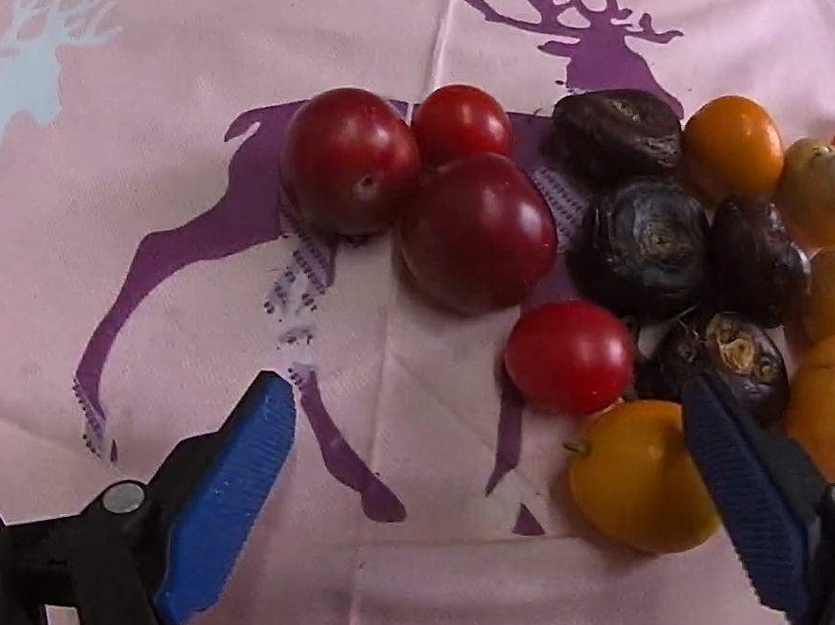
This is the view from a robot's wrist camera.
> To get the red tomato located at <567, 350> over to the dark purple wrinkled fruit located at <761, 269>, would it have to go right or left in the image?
Right
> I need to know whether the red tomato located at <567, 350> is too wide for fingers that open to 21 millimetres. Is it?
Yes
